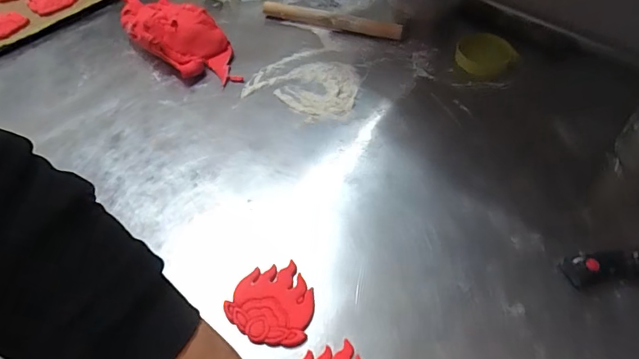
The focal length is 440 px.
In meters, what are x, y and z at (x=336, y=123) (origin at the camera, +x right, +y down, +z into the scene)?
(0.025, -0.076, 0.596)

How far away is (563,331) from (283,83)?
0.47 m

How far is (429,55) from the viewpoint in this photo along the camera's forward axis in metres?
0.67

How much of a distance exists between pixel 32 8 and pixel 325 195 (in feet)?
2.08

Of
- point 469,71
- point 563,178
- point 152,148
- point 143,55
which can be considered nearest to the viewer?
point 563,178

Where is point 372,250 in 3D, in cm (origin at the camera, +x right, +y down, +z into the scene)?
(5.8, 7.7, 47.1)

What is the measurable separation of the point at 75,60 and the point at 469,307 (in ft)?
2.24

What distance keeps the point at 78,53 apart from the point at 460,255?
0.66 metres

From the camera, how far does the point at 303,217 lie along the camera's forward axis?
50.4 cm

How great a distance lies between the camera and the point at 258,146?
57.8 cm

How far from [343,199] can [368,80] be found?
0.728ft

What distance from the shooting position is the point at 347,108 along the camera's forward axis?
24.05 inches

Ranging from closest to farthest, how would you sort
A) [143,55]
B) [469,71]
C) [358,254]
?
[358,254], [469,71], [143,55]

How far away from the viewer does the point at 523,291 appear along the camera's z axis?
0.43 meters

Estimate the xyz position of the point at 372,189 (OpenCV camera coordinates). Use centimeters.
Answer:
(6.4, 1.2, 52.1)

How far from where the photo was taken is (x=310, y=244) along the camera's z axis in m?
0.48

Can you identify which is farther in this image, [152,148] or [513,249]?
[152,148]

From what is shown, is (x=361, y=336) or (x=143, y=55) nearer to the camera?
(x=361, y=336)

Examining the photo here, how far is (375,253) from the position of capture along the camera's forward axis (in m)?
0.47

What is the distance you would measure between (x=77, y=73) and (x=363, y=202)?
49.7 cm

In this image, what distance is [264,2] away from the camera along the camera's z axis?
29.76 inches

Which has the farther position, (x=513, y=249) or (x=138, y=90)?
(x=138, y=90)

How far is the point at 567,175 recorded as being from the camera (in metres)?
0.53
